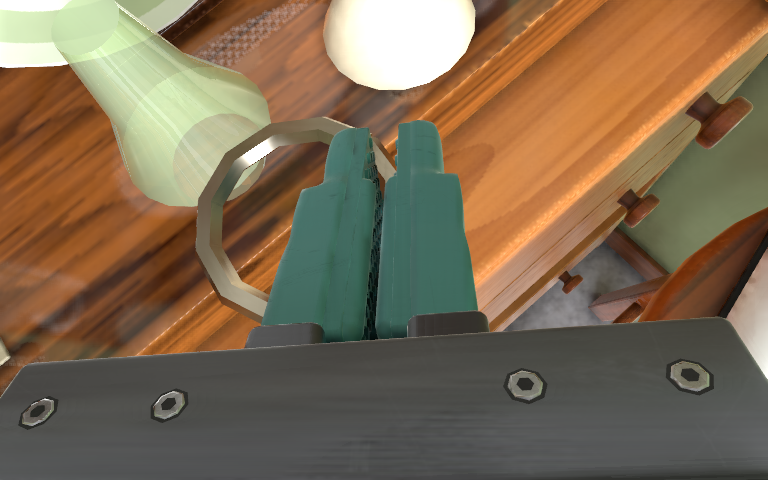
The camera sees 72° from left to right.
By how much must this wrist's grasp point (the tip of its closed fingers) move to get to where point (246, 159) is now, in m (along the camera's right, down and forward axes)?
(-0.045, -0.005, 0.014)

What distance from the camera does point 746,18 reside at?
11.47 inches

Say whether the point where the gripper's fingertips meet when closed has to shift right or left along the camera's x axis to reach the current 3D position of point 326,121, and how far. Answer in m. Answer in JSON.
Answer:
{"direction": "left", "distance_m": 0.020}

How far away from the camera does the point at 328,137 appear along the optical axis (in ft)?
0.54

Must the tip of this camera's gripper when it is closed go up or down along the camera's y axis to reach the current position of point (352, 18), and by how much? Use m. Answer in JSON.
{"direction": "up", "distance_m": 0.085}

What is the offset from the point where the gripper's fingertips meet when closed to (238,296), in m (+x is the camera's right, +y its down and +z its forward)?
(-0.043, 0.037, -0.001)

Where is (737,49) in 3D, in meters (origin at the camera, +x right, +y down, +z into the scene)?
(0.192, -0.104, 0.288)

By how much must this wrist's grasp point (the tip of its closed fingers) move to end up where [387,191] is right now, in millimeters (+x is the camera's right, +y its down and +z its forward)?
(-1, 10, -34)

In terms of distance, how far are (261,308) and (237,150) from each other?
0.05 m

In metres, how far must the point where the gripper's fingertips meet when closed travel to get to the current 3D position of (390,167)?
0.004

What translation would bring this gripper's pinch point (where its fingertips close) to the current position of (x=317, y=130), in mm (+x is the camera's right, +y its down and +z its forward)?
(-23, -13, 12)

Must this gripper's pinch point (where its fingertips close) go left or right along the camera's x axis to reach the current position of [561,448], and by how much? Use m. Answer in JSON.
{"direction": "right", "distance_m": 0.016}

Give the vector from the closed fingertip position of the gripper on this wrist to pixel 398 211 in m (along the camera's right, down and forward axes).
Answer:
(0.001, 0.015, -0.042)

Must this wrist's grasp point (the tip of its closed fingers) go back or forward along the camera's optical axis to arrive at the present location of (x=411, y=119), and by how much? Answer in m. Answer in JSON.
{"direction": "forward", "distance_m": 0.106}

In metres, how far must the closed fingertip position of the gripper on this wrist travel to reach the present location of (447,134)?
0.15

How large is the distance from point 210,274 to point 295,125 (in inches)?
2.06

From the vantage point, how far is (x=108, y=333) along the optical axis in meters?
0.25

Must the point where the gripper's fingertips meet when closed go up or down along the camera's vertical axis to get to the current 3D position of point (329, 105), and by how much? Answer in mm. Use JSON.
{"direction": "up", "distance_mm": 47}

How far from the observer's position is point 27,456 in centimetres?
6.3
